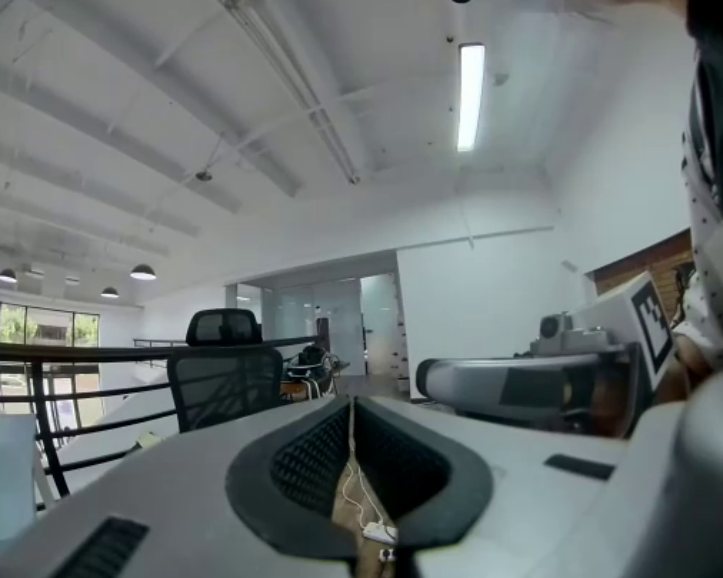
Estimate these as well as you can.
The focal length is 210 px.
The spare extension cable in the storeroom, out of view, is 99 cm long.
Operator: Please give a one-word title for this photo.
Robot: Workspace
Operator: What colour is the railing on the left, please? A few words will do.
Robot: Black or very dark
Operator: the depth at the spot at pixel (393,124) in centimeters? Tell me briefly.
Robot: Looks like 227 centimetres.
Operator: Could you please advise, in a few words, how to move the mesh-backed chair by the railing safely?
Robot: Push it gently by its backrest
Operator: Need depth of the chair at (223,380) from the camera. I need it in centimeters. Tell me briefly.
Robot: 81 centimetres, roughly.
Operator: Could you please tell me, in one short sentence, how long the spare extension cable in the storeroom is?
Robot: The spare extension cable is 99 cm long.
